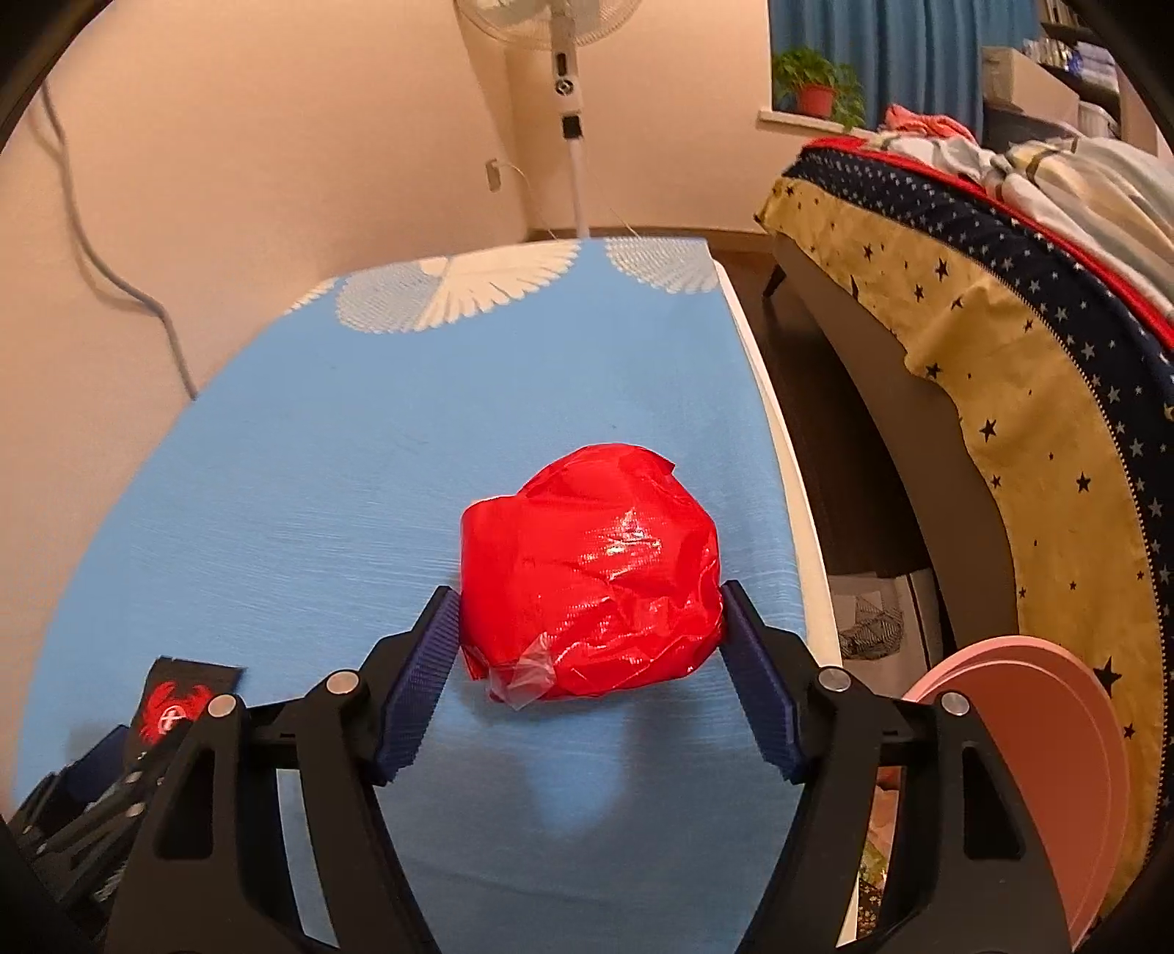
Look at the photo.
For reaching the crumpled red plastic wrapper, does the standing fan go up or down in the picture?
Down.
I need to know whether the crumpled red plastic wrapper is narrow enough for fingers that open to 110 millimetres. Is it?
Yep.
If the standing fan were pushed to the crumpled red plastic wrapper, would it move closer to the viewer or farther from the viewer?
Closer.
